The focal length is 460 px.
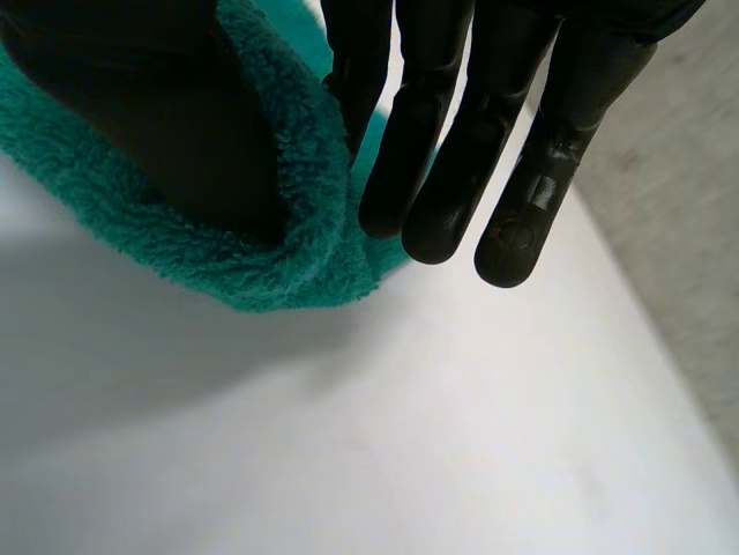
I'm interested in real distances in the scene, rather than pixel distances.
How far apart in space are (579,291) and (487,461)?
26.1 cm

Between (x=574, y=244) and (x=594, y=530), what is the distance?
0.302 metres

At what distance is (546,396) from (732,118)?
440mm

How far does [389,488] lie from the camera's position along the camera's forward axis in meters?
0.176

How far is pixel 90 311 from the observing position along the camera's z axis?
5.04 inches

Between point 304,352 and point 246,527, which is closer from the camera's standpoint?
point 246,527

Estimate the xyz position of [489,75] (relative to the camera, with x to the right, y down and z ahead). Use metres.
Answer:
(0.032, -0.051, 0.116)

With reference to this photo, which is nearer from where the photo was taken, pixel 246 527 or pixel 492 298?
pixel 246 527

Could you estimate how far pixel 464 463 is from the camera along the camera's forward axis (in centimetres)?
21.2

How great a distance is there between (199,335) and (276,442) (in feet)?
0.143

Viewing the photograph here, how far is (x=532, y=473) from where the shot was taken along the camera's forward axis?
24.7 cm

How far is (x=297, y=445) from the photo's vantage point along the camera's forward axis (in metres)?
0.156

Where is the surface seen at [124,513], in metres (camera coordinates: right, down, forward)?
(-0.061, 0.061, 0.114)

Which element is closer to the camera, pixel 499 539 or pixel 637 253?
pixel 499 539

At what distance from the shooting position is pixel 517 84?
4.63 inches

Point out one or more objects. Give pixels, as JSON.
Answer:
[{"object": "green towel", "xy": [288, 221]}]

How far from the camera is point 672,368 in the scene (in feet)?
1.879

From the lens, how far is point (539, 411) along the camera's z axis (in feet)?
0.923
